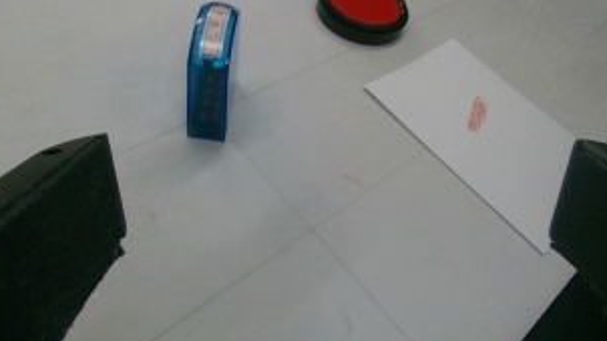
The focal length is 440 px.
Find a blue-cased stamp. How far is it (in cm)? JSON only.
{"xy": [212, 71], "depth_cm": 20.3}
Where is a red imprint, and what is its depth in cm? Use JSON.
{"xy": [481, 107], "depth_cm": 30.1}
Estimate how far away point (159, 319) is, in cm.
18.3
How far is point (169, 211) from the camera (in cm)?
21.1
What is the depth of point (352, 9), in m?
0.312
